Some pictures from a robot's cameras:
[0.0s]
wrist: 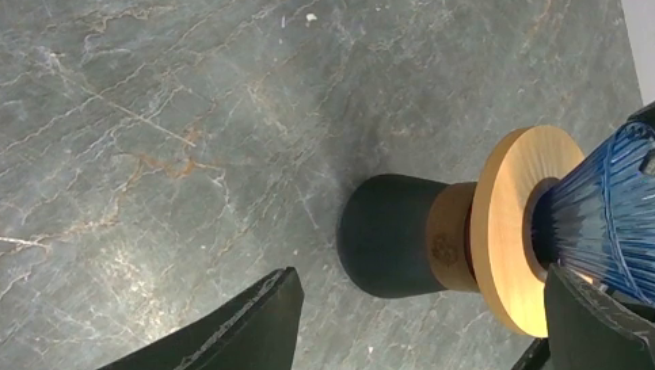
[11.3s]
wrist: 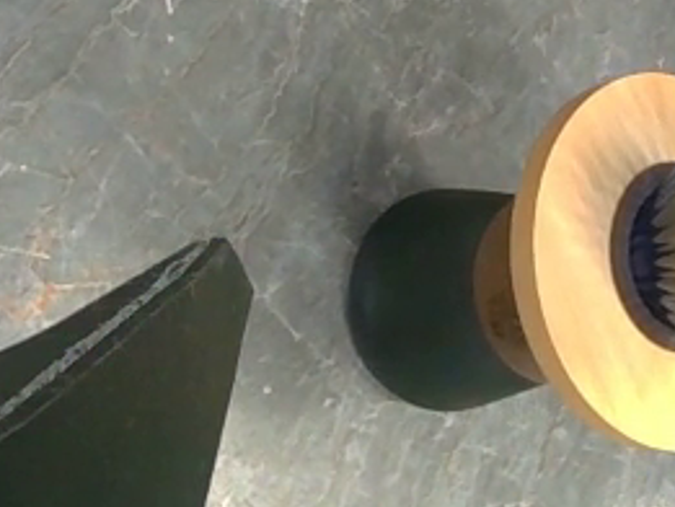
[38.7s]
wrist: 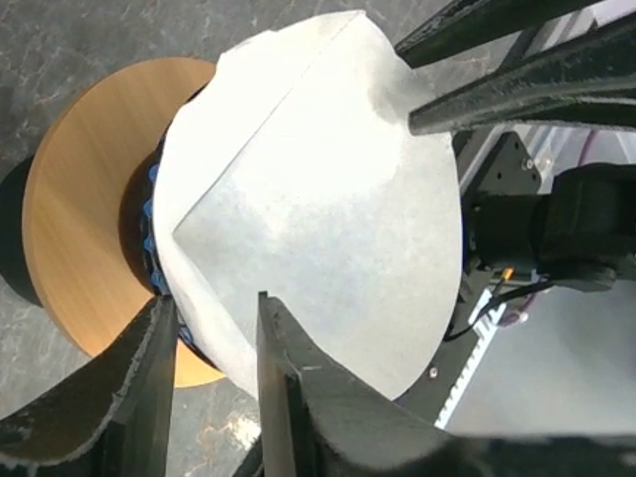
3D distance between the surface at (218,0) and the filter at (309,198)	27.0 cm
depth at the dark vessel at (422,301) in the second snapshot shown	41.6 cm
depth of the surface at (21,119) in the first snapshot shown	29.8 cm
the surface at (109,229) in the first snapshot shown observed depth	31.8 cm
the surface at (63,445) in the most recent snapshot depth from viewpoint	6.4 cm
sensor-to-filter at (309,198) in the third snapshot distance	18.4 cm
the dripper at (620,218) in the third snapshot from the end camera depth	25.0 cm
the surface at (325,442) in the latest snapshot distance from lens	6.7 cm
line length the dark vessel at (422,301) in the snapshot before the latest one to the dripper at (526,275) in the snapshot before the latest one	9.8 cm
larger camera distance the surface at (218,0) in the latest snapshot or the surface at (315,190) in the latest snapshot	the surface at (218,0) in the latest snapshot
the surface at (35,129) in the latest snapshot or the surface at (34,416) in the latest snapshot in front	the surface at (34,416) in the latest snapshot
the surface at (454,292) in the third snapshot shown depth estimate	20.8 cm
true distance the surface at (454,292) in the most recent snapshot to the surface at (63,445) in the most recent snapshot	16.0 cm
